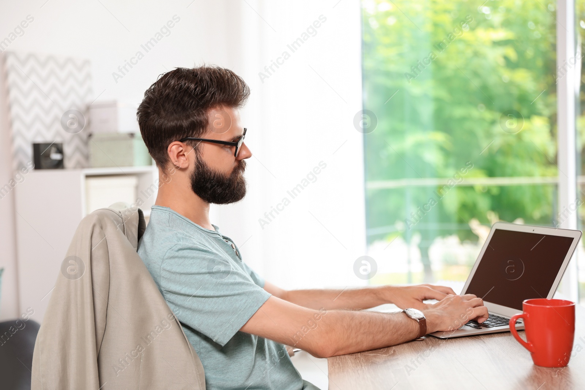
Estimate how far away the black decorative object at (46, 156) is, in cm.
230.3
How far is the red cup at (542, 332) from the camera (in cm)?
90.4
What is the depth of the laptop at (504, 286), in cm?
121.8
